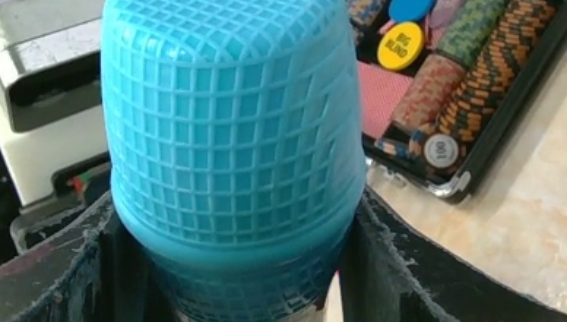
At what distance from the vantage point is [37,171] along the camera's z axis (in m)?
0.197

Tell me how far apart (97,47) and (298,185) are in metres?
0.098

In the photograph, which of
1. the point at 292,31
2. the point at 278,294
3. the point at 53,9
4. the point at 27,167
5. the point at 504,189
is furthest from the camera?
the point at 504,189

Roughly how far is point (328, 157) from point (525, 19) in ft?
1.477

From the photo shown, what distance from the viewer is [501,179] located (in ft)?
1.644

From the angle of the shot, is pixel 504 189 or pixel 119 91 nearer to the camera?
pixel 119 91

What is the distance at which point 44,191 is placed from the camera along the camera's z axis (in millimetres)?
199

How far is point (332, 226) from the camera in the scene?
11.2 centimetres

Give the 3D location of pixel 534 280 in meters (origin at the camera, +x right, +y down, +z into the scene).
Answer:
(0.173, 0.081, 0.451)

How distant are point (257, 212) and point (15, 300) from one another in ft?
0.126

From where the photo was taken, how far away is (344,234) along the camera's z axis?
11.8 cm

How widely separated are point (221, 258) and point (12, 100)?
10.2 cm

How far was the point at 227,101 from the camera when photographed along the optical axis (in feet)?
0.292

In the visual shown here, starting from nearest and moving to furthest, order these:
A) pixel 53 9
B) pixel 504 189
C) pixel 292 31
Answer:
pixel 292 31 → pixel 53 9 → pixel 504 189

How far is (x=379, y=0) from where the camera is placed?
0.641m

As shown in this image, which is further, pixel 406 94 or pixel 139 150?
pixel 406 94

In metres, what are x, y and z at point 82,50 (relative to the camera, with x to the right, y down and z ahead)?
(-0.056, -0.031, 0.173)

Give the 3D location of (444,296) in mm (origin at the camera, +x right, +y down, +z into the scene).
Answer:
(20, 17, 82)

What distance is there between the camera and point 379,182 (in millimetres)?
583

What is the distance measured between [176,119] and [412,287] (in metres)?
0.040

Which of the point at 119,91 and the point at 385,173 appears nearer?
the point at 119,91

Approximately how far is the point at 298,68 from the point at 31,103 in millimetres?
116

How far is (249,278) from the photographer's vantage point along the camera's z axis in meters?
0.112
